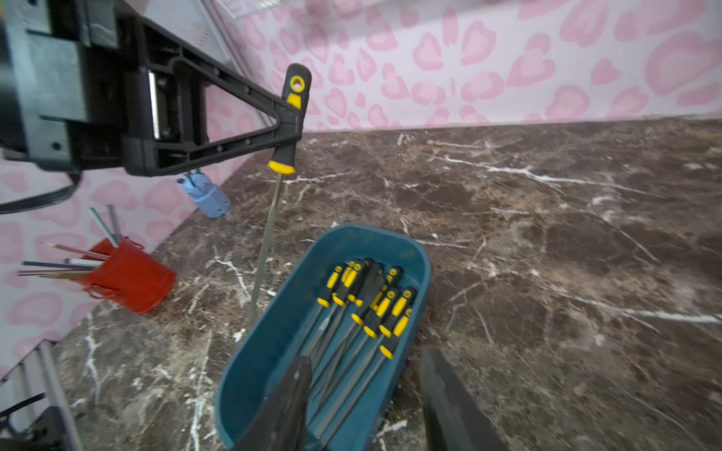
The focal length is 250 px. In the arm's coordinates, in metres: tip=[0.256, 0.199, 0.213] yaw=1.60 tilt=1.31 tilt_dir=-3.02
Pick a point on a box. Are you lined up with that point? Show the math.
Box: at (251, 374)
Going straight down, the gripper lands: below the image
Offset right in the image ≈ -0.183 m
Offset up in the image ≈ 0.069 m
Image right, in the arm's axes = (cos(yaw), sin(yaw)) = (cos(1.60), sin(1.60)) = (-0.029, 1.000)
Image up, in the arm's axes = (-sin(yaw), cos(yaw)) = (-1.000, -0.029)
Move = offset right × image right + offset up × image up = -0.183 × (-0.029, 1.000) + 0.069 × (-1.000, -0.029) = (-0.064, -0.185) m
Target = tip + move = (0.256, 0.199) + (-0.064, -0.185) = (0.192, 0.014) m
Distance to move = √((-0.064)² + (-0.185)²) = 0.196 m
Lined up (within 0.02 m)? 0.196 ≥ 0.02, so no
